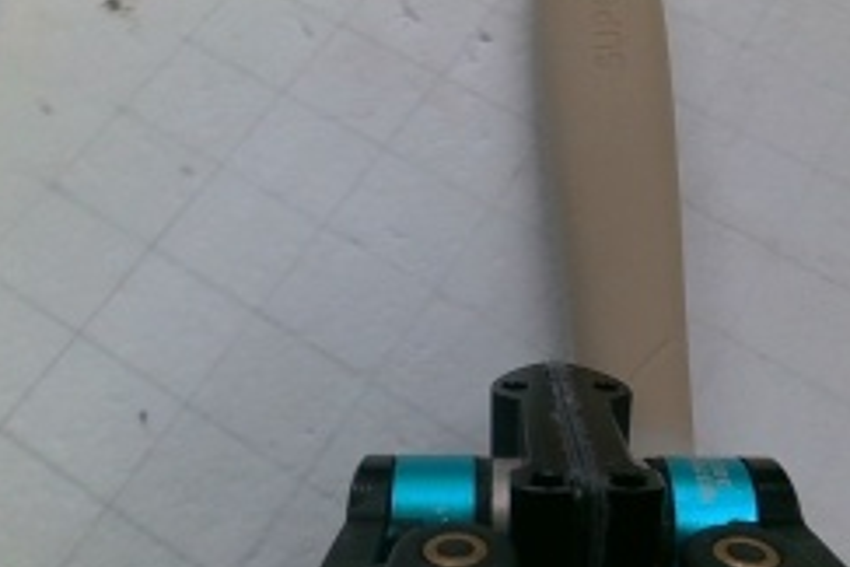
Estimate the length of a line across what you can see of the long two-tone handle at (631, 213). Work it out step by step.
True span ≈ 2.0 cm
Opposite edges: (564, 218), (680, 210)
Apparent span = √((680 − 564)² + (218 − 210)²) = 116 px
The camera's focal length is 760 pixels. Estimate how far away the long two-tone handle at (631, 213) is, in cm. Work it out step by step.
Distance = focal length × true span ÷ apparent span = 760 × 2.0 ÷ 116 = 13.1 cm
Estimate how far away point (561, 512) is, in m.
0.07
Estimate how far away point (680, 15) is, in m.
0.15
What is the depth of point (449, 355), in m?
0.13
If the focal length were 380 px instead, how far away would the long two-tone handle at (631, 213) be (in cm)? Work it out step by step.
Distance = focal length × true span ÷ apparent span = 380 × 2.0 ÷ 116 = 6.6 cm
